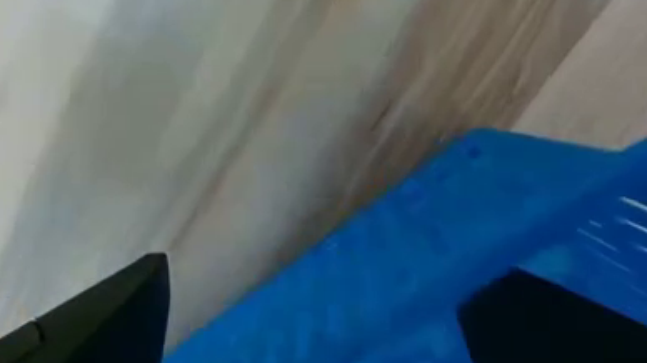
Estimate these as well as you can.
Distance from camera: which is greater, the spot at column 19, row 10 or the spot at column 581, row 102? The spot at column 581, row 102 is the farther one.
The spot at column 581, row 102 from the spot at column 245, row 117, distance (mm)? ~75 mm
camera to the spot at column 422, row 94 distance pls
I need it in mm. The camera is 122 mm from the spot at column 422, row 94.
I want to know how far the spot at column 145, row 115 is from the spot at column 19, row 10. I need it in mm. It comes to 33 mm.
